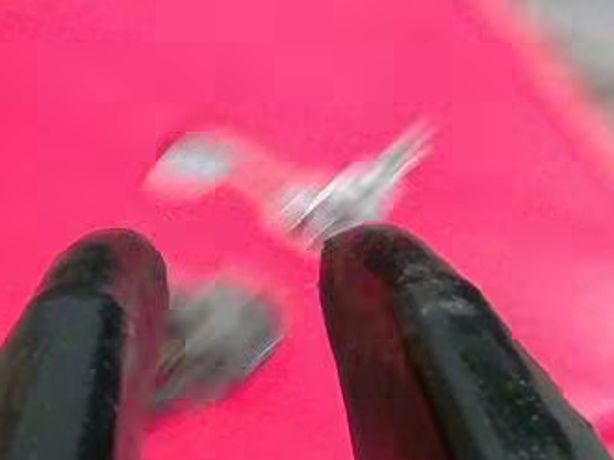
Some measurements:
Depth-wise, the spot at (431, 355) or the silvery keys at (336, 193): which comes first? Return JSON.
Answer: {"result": "spot at (431, 355)"}
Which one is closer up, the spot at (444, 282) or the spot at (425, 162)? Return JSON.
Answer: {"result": "spot at (444, 282)"}
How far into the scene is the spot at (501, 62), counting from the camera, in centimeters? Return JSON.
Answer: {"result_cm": 25.9}
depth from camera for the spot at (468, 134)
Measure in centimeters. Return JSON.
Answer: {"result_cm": 24.1}
